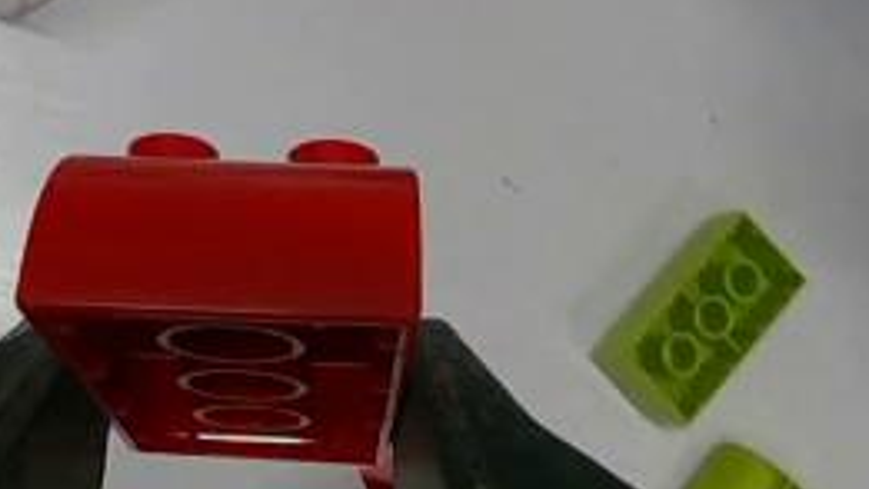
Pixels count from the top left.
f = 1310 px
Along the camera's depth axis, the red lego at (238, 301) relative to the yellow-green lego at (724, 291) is closer.
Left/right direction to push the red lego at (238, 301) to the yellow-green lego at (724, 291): right.
